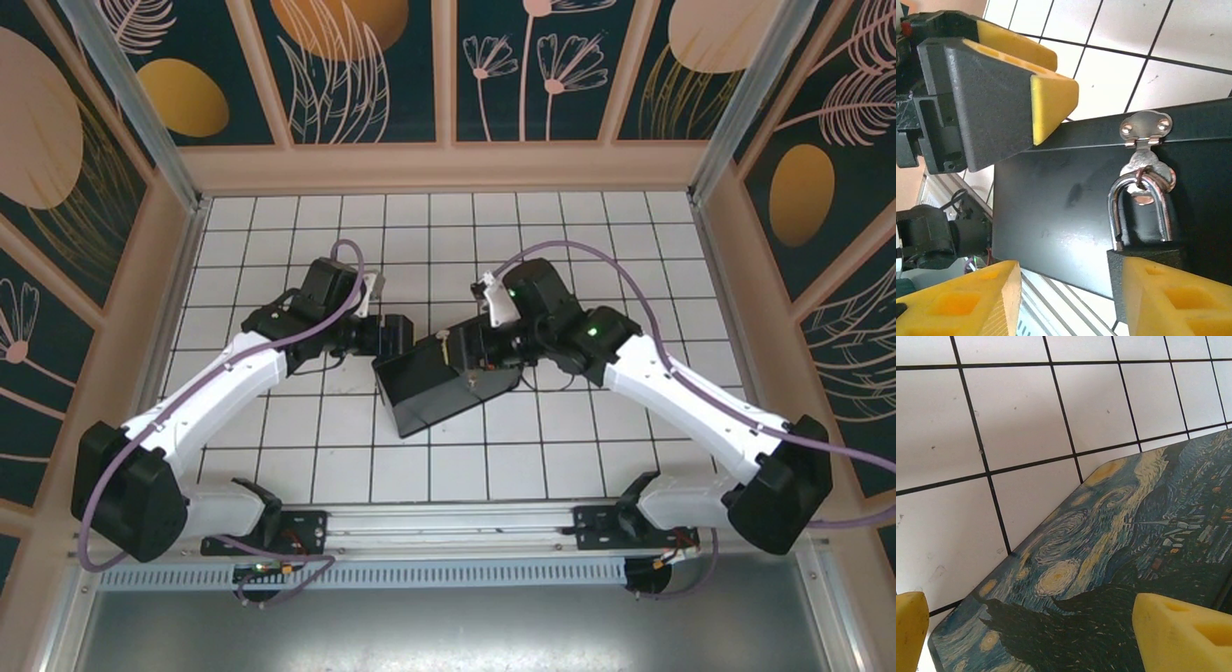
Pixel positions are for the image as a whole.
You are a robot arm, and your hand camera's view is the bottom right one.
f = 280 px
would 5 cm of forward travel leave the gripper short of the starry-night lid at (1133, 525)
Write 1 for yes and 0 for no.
1

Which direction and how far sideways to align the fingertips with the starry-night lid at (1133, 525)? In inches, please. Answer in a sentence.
Relative to the jaws, the side-to-side position of the starry-night lid at (1133, 525) is 2.4 in right.

